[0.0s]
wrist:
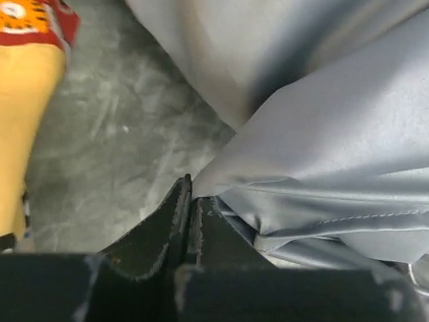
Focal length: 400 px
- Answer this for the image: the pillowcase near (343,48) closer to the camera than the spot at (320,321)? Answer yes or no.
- no
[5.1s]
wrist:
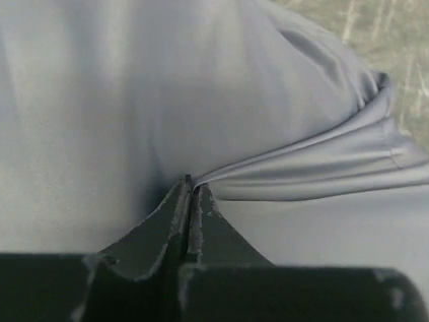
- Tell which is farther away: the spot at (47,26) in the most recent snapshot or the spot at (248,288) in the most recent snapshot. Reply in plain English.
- Of the spot at (47,26) in the most recent snapshot and the spot at (248,288) in the most recent snapshot, the more distant from the viewpoint is the spot at (47,26) in the most recent snapshot.
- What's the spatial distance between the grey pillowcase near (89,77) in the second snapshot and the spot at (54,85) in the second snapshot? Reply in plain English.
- The vector from the grey pillowcase near (89,77) in the second snapshot to the spot at (54,85) in the second snapshot has a length of 1.9cm.
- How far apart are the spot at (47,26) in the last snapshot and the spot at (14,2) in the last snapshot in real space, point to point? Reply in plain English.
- A string stretched from the spot at (47,26) in the last snapshot to the spot at (14,2) in the last snapshot would measure 2.1cm.
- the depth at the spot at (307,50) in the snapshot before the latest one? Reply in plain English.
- The spot at (307,50) in the snapshot before the latest one sits 15.1cm from the camera.
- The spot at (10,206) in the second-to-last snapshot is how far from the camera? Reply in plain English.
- The spot at (10,206) in the second-to-last snapshot sits 13.2cm from the camera.
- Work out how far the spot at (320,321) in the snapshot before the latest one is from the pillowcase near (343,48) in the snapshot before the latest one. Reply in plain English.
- A straight line from the spot at (320,321) in the snapshot before the latest one to the pillowcase near (343,48) in the snapshot before the latest one would be 12.9cm long.
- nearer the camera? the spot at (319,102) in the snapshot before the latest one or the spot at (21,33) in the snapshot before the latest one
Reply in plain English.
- Of the spot at (319,102) in the snapshot before the latest one and the spot at (21,33) in the snapshot before the latest one, nearest the camera position is the spot at (319,102) in the snapshot before the latest one.
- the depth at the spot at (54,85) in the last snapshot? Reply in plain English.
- The depth at the spot at (54,85) in the last snapshot is 20.4cm.
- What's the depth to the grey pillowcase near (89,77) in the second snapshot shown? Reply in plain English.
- The camera is separated from the grey pillowcase near (89,77) in the second snapshot shown by 20.6cm.
